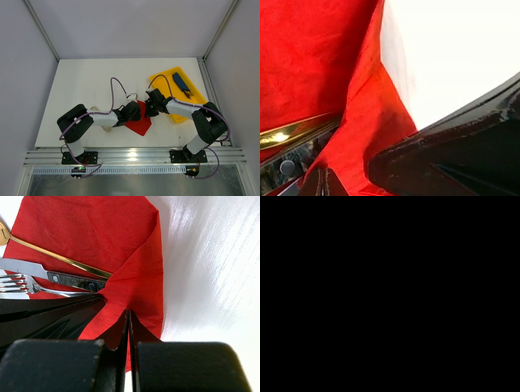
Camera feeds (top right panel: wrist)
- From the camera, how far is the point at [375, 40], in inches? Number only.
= 6.2
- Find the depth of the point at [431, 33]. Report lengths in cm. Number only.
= 19.1
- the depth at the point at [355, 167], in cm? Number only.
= 15.7
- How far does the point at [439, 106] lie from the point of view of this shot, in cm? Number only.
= 19.6
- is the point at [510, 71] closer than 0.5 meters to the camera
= yes
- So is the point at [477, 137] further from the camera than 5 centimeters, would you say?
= yes
